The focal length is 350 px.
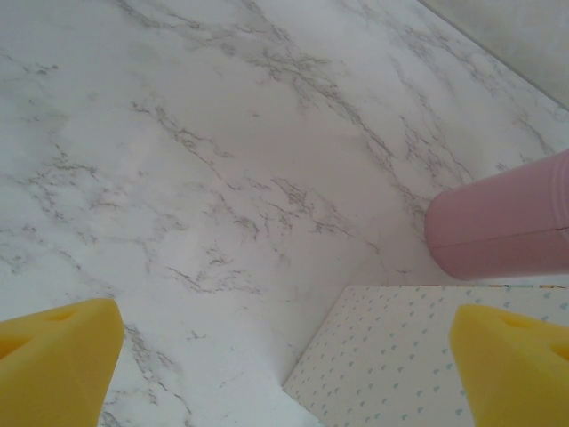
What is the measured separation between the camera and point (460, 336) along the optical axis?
0.090 meters

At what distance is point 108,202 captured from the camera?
10.91 inches

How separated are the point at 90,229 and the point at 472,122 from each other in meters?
0.456

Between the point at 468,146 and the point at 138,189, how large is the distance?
0.392 metres

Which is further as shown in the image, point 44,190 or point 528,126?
point 528,126

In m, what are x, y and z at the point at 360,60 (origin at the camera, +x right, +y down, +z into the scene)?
(0.091, -0.179, 0.404)

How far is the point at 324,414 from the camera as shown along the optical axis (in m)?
0.227

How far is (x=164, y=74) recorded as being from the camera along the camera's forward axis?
1.037 feet

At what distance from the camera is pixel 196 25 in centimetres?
33.8

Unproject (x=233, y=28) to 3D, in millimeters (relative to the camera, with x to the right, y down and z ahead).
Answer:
(-51, -189, 352)

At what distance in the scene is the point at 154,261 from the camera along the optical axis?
280 mm

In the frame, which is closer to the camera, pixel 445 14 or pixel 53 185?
pixel 53 185

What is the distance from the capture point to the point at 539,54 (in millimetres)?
501

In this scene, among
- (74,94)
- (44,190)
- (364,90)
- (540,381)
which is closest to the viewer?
(540,381)

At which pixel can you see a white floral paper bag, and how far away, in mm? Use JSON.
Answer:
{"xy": [427, 365], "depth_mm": 192}

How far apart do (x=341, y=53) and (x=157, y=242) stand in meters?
0.290

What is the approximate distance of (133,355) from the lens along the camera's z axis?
0.260 meters

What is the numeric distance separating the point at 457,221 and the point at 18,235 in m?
0.381
